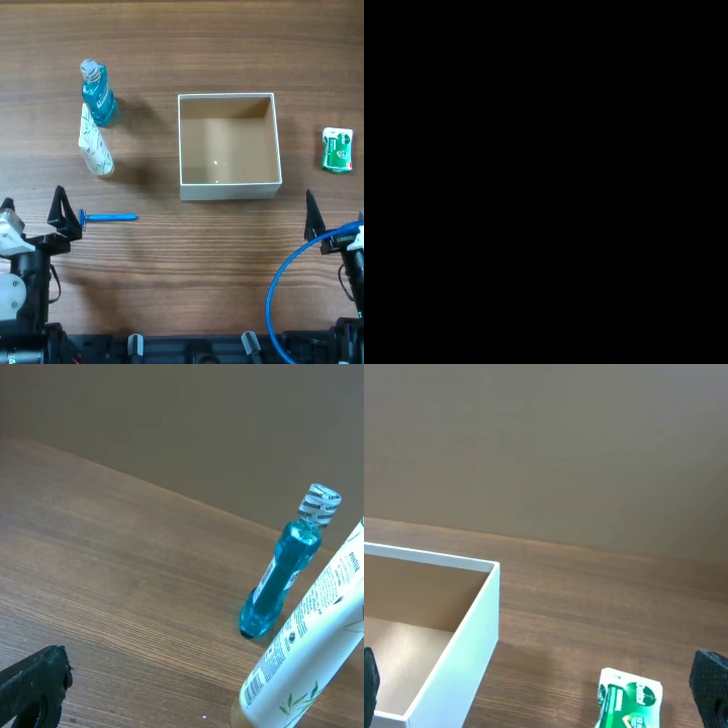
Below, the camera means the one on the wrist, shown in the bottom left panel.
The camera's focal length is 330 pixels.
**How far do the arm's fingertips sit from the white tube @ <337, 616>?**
approx. 109 millimetres

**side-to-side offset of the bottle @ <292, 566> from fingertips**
63 millimetres to the right

